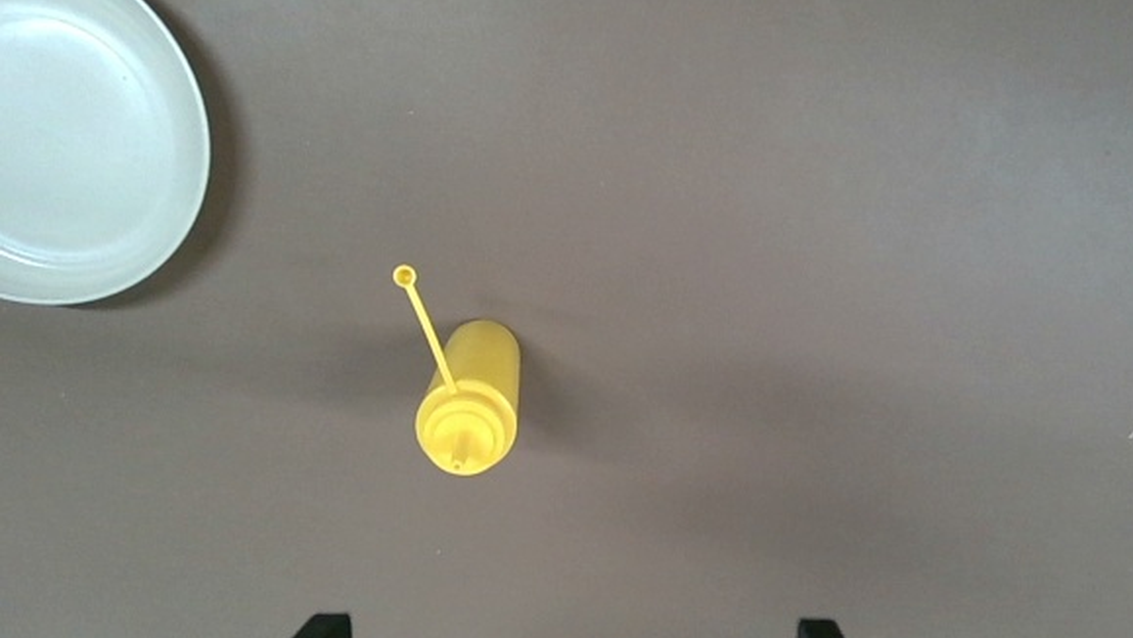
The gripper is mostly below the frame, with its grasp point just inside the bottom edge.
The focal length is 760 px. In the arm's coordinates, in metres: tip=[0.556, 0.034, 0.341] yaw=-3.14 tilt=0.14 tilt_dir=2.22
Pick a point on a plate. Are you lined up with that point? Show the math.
Plate: pixel (102, 106)
Going straight down, the gripper lands at: (564, 333)
Error right in the picture ≈ -0.263 m
Error up in the picture ≈ 0.142 m
Picture right, in the arm's axes = (cos(yaw), sin(yaw)) = (cos(-3.14), sin(-3.14)) = (-1.000, -0.002)
Picture up, in the arm's axes = (-sin(yaw), cos(yaw)) = (0.002, -1.000)
Move = error right * picture right + error up * picture up = -0.263 * (-1.000, -0.002) + 0.142 * (0.002, -1.000) = (0.263, -0.141) m
New position = tip + move = (0.556, 0.034) + (0.263, -0.141) = (0.819, -0.107) m
Length of the move = sqrt(0.263^2 + (-0.141)^2) = 0.298 m
Lined up (within 0.02 m)? 0.298 >= 0.02, so no
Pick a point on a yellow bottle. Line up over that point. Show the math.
Yellow bottle: pixel (466, 413)
Going straight down, the gripper lands at: (564, 333)
Error right in the picture ≈ -0.047 m
Error up in the picture ≈ -0.009 m
Picture right, in the arm's axes = (cos(yaw), sin(yaw)) = (cos(-3.14), sin(-3.14)) = (-1.000, -0.002)
Picture up, in the arm's axes = (-sin(yaw), cos(yaw)) = (0.002, -1.000)
Move = error right * picture right + error up * picture up = -0.047 * (-1.000, -0.002) + (-0.009) * (0.002, -1.000) = (0.047, 0.009) m
New position = tip + move = (0.556, 0.034) + (0.047, 0.009) = (0.603, 0.043) m
Length of the move = sqrt(0.047^2 + 0.009^2) = 0.048 m
Lined up before moving (within 0.02 m)? 0.048 >= 0.02, so no
